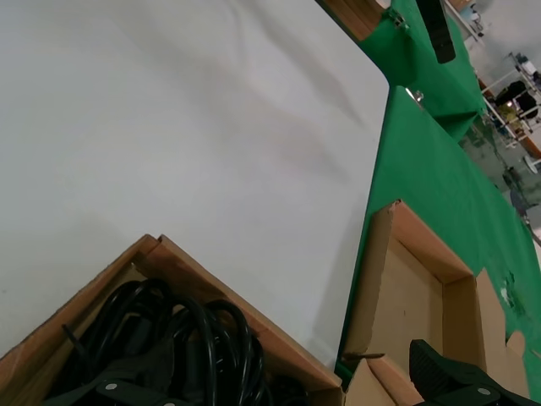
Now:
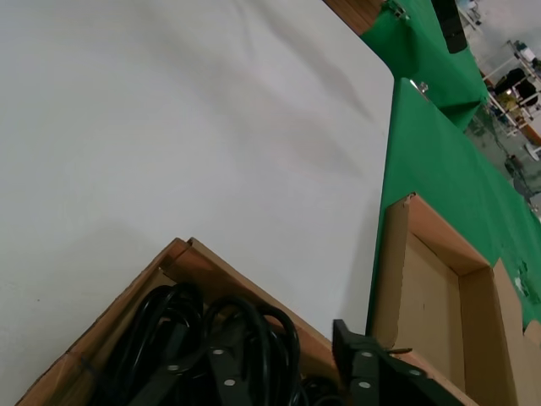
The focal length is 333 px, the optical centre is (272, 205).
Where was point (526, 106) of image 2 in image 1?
[526, 118]
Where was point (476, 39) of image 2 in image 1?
[478, 50]
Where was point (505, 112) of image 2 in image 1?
[505, 124]
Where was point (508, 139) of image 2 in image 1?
[507, 150]
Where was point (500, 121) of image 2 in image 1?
[500, 132]
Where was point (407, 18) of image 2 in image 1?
[406, 27]
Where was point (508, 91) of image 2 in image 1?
[509, 103]
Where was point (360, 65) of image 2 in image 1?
[355, 72]
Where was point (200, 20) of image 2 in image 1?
[193, 22]
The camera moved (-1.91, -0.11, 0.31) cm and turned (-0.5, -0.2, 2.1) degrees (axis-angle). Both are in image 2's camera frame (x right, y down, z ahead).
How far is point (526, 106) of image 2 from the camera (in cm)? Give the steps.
Match in image 1: (526, 118)
Lens distortion: small
Without the rotation = (526, 118) rotated by (0.5, 0.2, -2.1) degrees = (525, 105)
Parallax in x = 525 - 526 = -1 px, too small to triangulate
Estimated depth ≈ 476.6 cm
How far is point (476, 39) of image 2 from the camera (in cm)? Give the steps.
Match in image 1: (478, 50)
Lens distortion: small
Without the rotation = (478, 50) rotated by (0.5, 0.2, -2.1) degrees = (475, 39)
Parallax in x = 475 - 476 = -1 px, too small to triangulate
Estimated depth ≈ 486.0 cm
